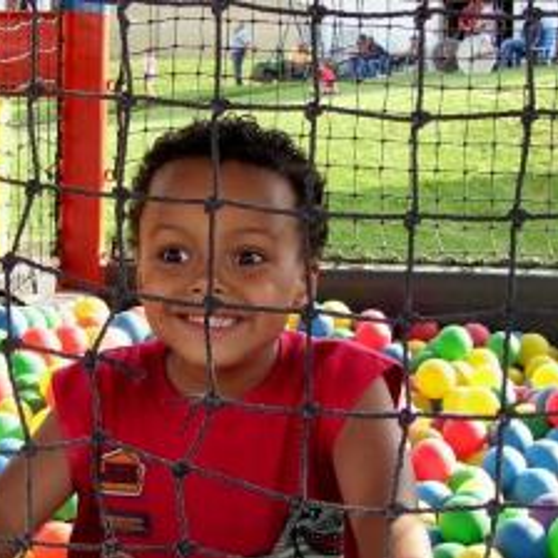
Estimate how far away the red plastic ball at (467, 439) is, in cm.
302.5
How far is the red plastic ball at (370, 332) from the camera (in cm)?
356.2
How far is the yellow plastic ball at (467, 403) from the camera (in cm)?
316.0
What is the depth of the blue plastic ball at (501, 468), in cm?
279.2
